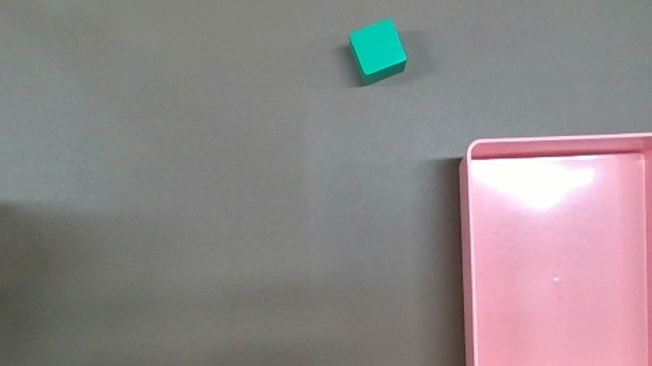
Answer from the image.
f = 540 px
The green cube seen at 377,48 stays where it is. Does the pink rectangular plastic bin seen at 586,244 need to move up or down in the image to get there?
up
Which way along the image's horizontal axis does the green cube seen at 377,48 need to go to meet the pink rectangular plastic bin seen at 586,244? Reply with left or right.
right
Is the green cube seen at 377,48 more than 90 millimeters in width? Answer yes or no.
no
